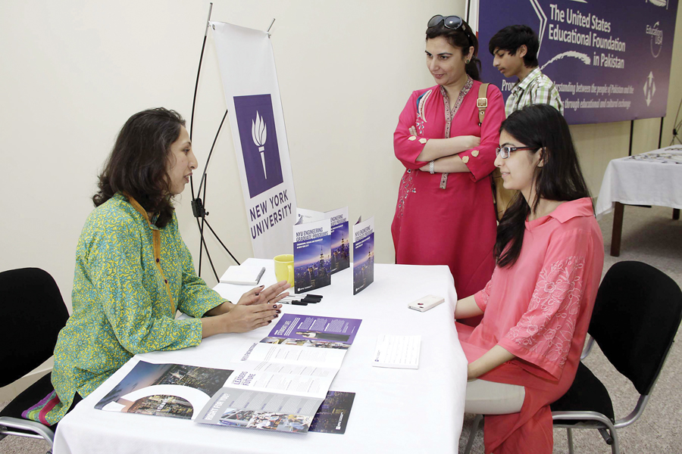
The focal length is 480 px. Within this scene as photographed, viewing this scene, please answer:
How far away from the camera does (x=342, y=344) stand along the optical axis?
4.06ft

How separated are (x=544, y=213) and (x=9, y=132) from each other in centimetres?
228

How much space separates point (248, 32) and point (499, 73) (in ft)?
6.28

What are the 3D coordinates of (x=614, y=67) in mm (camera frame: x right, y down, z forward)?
(3094, -1807, 5383)

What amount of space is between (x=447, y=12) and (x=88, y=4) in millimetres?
2299

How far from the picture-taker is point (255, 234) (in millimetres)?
2391

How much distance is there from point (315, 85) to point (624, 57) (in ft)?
14.4

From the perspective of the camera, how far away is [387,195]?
3.54 metres

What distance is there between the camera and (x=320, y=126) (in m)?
3.21

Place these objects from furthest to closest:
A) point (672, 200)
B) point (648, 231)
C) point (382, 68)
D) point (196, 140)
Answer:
point (648, 231)
point (672, 200)
point (382, 68)
point (196, 140)

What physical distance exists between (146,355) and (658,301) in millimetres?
1405

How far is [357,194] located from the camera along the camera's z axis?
3.45 meters

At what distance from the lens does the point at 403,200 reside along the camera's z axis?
2240 millimetres

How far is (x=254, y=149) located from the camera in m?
2.40

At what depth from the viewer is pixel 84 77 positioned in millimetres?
2275

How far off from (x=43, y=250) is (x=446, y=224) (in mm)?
1944

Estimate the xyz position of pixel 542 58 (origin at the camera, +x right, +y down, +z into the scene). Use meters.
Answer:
(1.78, -1.49, 4.20)

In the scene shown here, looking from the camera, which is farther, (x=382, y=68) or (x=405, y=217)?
(x=382, y=68)

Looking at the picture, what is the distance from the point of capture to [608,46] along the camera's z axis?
520cm

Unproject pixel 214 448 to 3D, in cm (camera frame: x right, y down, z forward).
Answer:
(-24, 41, 88)

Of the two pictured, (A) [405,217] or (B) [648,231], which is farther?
(B) [648,231]

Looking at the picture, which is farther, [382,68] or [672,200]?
[672,200]

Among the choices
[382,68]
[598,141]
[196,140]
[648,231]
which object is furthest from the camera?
[598,141]
